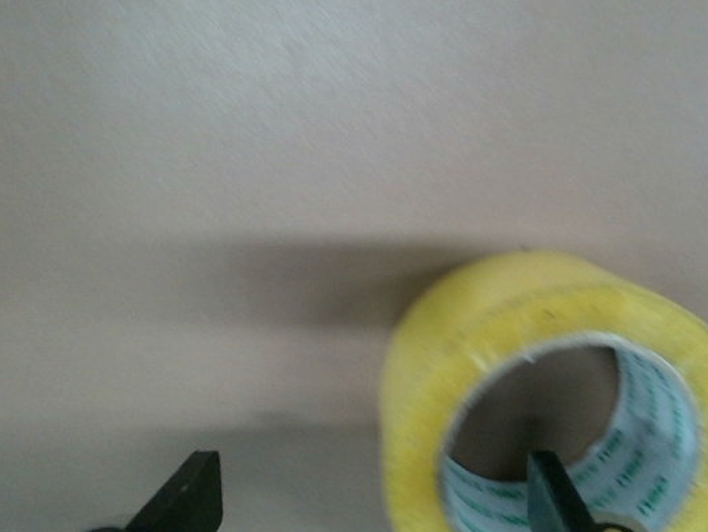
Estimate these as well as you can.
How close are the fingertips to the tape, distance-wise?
Around 9 cm.
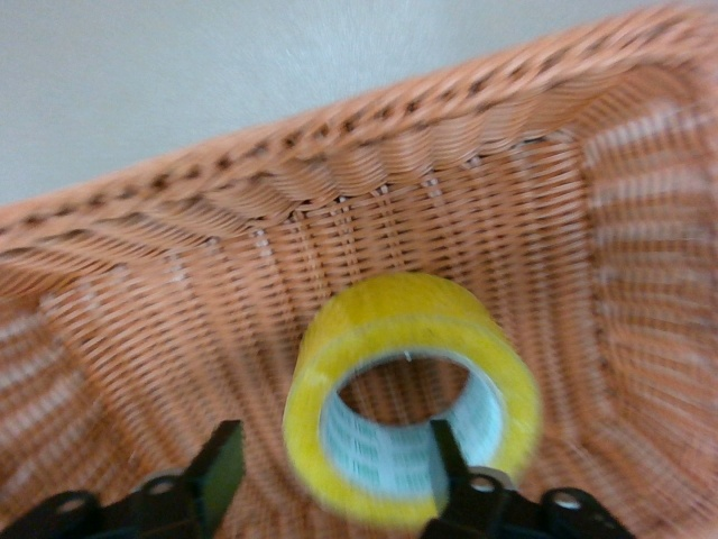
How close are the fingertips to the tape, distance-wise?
Around 6 cm.
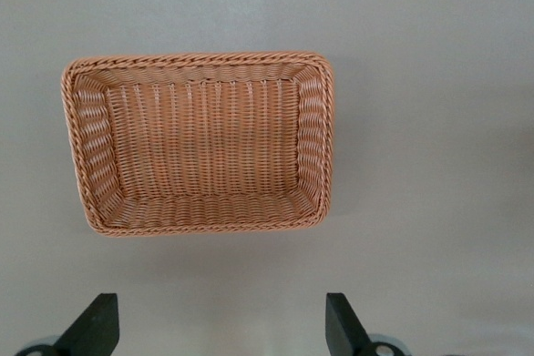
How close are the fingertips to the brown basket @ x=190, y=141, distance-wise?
Around 38 cm.
